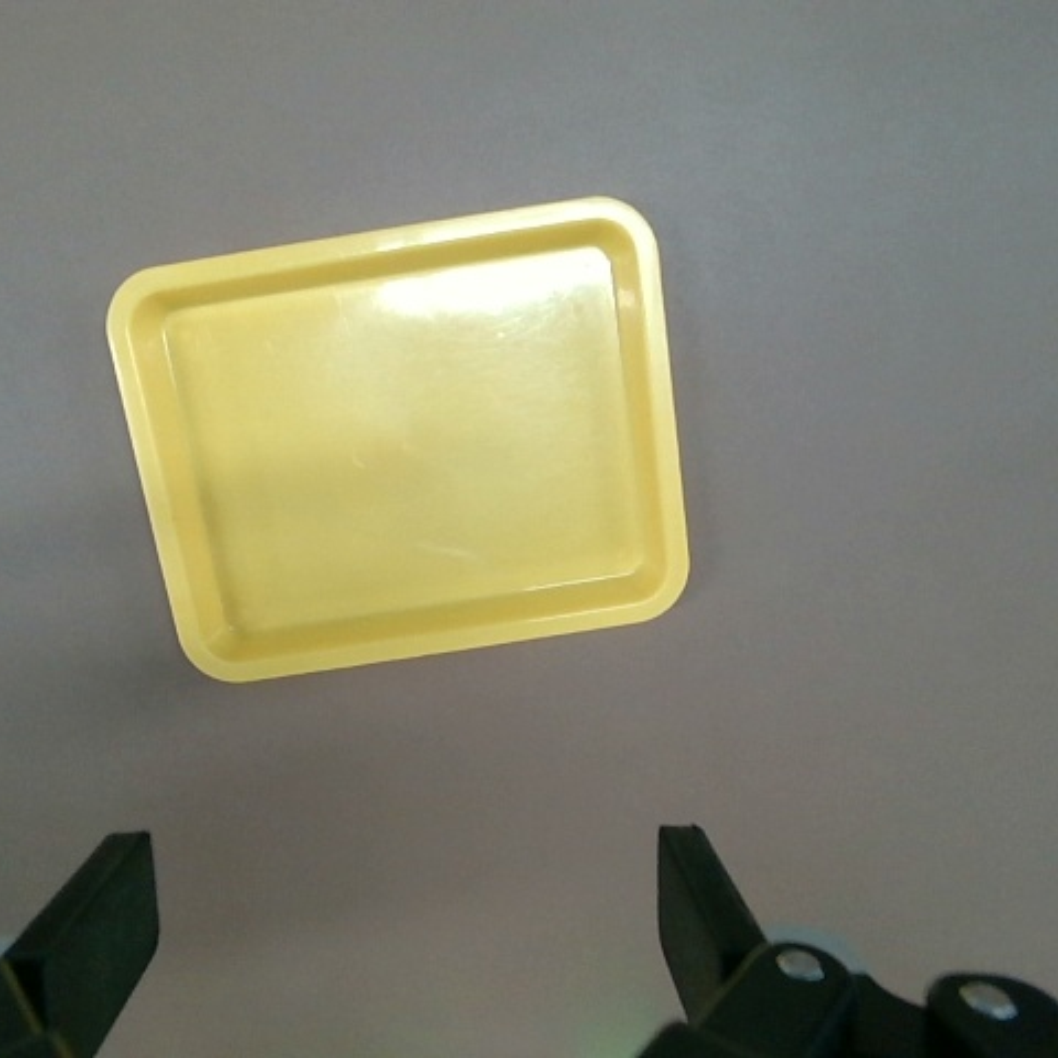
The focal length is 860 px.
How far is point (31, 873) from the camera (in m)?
0.616
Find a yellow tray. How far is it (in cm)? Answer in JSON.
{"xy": [415, 463], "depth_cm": 55.6}
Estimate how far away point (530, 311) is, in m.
0.536
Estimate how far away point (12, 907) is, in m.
0.621
